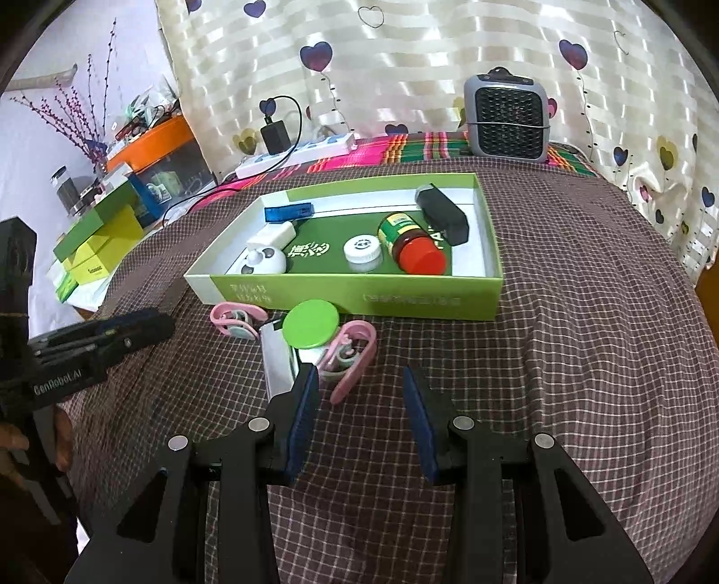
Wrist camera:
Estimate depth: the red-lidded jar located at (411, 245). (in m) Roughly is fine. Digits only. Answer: 0.17
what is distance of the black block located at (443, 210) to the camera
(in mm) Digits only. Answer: 199
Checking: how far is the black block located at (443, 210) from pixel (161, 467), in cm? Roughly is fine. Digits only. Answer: 22
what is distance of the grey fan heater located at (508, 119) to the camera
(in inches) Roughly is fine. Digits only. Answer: 10
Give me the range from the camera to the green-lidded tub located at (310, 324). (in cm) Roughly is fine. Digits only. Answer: 15
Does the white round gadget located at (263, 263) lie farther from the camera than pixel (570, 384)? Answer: Yes.
